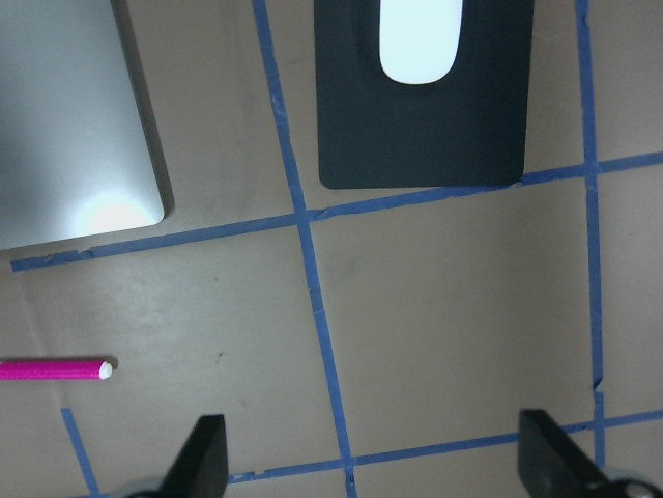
**Is the mouse at (421, 42) set back farther from the camera than point (153, 296)?**
No

**Does point (620, 440) appear deeper in the image than point (434, 85)?**
Yes

**Please report the distance between the lens and point (350, 122).**
~37.7cm

**camera to point (138, 283) distance pls**
~41.1cm

